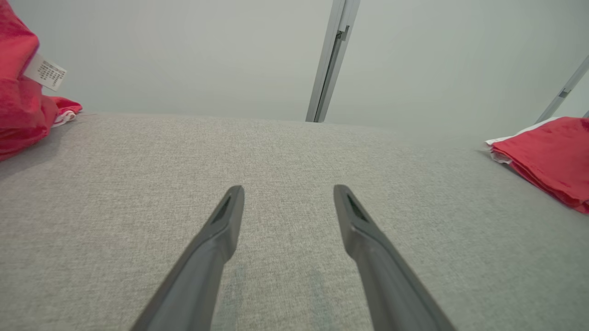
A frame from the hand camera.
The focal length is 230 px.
The distance between the lens and the surface at (481, 81) is 73 centimeters.
The depth of the surface at (267, 147) is 26 centimeters.
By my estimate, the surface at (426, 162) is 30 centimeters from the camera.
The camera's distance to the surface at (410, 253) comes out to 17 centimeters.
In camera coordinates, the surface at (249, 302) has a depth of 12 centimeters.
The z-distance from the camera to the surface at (173, 293) is 6 centimeters.
From the surface at (102, 61) to the surface at (249, 302) it is 61 centimeters.
From where the picture was taken, the surface at (102, 61) is about 46 centimeters away.
